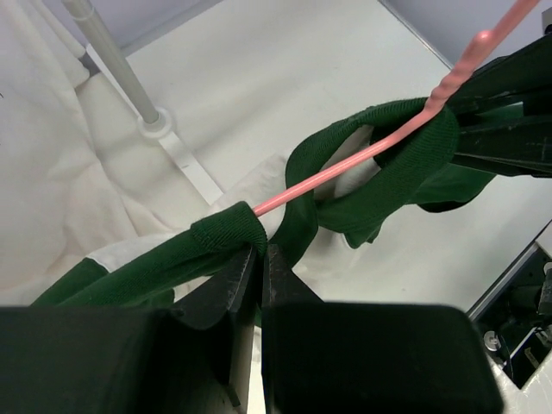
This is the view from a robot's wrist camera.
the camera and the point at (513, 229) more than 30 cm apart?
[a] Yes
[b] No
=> [a] Yes
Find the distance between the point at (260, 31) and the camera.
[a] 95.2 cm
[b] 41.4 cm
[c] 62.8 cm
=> [c] 62.8 cm
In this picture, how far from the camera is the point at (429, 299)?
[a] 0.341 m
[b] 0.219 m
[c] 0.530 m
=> [c] 0.530 m
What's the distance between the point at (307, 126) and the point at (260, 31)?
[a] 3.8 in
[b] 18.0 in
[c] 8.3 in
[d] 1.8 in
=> [c] 8.3 in
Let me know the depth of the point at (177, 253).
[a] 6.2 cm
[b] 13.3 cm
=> [b] 13.3 cm
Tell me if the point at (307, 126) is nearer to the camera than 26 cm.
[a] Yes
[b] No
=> [b] No
